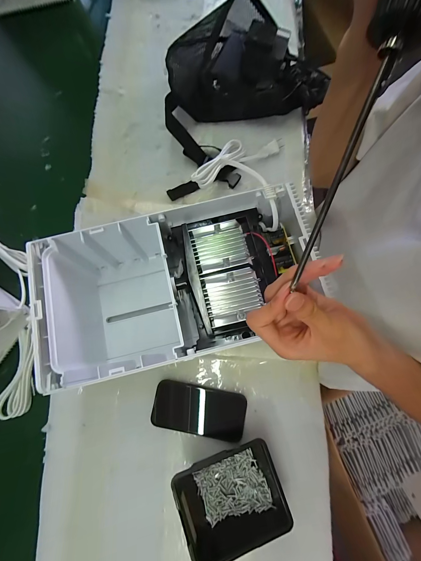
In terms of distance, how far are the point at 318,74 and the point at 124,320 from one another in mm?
586

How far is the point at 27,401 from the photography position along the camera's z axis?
1.410 feet

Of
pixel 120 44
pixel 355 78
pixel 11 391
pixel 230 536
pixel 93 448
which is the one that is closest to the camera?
pixel 355 78

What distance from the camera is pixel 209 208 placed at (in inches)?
14.12

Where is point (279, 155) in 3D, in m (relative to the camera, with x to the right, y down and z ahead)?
(0.142, -0.250, 0.506)

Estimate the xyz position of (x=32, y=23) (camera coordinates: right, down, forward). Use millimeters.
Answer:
(-511, -734, 777)

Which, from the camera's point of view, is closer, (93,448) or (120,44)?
(93,448)

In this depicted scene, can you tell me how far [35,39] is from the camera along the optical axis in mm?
817

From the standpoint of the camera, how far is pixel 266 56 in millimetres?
509

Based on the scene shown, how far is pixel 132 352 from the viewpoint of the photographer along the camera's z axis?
407mm

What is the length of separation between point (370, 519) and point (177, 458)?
91.6cm

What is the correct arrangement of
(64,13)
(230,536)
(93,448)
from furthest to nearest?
1. (64,13)
2. (93,448)
3. (230,536)

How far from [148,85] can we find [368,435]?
4.196 ft

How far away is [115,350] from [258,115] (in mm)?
539

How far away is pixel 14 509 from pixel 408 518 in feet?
4.386

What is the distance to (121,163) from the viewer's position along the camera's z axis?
52.3cm

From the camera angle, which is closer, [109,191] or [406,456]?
[109,191]

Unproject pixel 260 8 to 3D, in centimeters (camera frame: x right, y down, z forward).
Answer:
(10.9, -58.5, 56.5)

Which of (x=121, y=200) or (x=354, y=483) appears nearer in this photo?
(x=121, y=200)

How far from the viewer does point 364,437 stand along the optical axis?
0.844m

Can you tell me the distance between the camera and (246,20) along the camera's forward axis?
0.563 metres

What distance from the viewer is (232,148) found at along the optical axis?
486 millimetres

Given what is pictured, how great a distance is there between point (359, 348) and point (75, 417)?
443 millimetres
